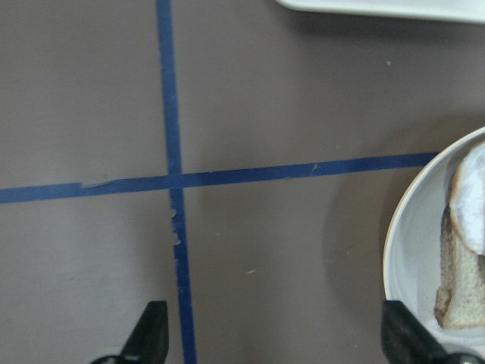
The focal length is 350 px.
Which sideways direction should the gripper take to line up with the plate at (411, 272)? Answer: right
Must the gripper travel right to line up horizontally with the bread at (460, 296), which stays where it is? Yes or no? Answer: yes
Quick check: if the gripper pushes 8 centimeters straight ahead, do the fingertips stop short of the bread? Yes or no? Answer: yes
